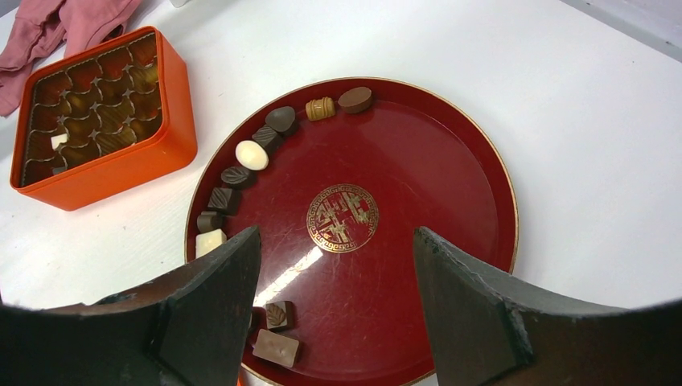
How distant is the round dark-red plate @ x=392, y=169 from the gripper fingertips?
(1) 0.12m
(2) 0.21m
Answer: (2) 0.21m
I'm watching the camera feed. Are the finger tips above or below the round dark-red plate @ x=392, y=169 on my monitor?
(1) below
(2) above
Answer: (1) below
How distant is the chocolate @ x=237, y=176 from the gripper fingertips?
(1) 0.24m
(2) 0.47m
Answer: (1) 0.24m
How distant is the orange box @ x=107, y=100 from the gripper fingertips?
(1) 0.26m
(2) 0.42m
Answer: (2) 0.42m
